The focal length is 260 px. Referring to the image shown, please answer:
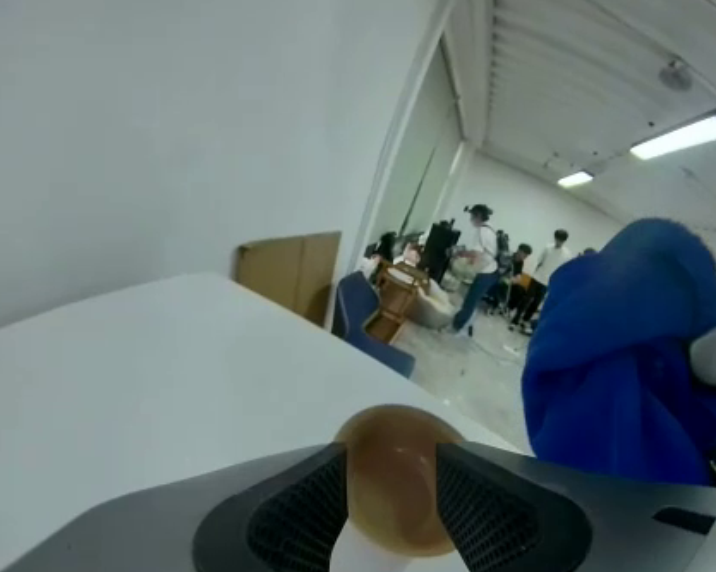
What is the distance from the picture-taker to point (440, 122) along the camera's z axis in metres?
2.593

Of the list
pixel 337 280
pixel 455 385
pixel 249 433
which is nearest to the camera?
pixel 249 433

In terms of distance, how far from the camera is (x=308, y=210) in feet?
3.160

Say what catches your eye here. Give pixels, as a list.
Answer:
- bowl (395, 461)

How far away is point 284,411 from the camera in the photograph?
0.769 feet

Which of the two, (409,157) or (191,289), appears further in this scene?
(409,157)

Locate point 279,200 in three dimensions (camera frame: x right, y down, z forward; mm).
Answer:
(-247, -270, 799)

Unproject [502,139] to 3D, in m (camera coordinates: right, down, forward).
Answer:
(2.364, -2.554, 3.796)

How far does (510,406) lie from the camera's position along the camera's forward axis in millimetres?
1943

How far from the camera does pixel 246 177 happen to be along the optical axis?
0.646m

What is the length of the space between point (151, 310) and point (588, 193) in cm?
558.6

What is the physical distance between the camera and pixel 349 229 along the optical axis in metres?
1.350

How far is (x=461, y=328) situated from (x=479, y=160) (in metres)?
3.150

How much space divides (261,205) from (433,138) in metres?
2.566

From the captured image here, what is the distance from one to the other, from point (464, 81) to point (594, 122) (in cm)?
146.0

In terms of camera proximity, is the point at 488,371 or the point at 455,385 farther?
the point at 488,371

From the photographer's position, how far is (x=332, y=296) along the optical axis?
4.709 ft

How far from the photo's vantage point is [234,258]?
0.726 meters
